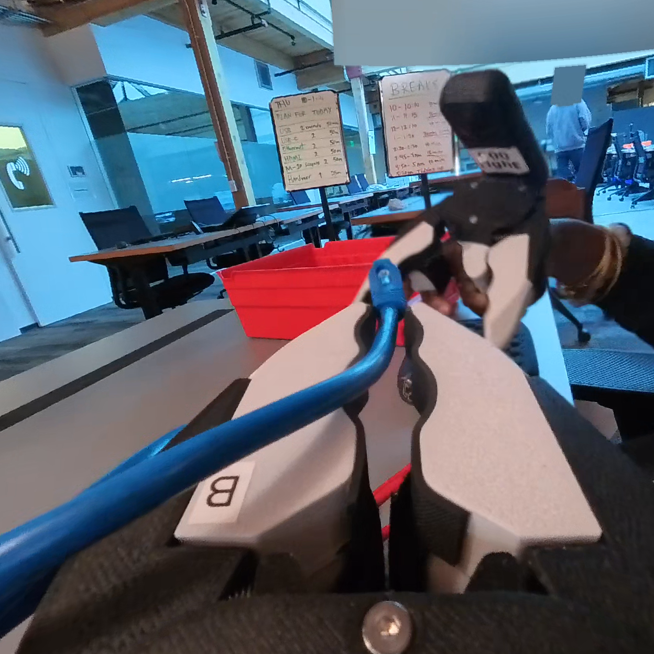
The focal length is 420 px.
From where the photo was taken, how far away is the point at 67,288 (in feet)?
17.14

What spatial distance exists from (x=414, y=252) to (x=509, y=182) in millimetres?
87

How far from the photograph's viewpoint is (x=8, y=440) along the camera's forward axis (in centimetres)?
47.3

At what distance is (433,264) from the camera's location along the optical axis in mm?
326

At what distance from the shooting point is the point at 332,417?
0.09 meters

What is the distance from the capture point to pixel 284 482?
7.2 centimetres

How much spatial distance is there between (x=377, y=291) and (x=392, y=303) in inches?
0.40

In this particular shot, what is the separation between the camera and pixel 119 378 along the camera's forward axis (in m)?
0.59

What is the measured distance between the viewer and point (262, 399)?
9.1 centimetres

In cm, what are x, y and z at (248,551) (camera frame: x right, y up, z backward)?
(-1.1, -3.3, -6.4)

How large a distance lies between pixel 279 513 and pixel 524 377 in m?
0.06

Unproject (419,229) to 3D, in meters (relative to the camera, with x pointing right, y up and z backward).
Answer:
(0.076, 0.077, -0.328)

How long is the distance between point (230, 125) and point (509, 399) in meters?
5.25

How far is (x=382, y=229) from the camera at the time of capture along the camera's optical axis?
2010 mm

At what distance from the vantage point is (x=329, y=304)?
20.50 inches

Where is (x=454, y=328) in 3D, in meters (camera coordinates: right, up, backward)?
(0.034, 0.000, -0.107)
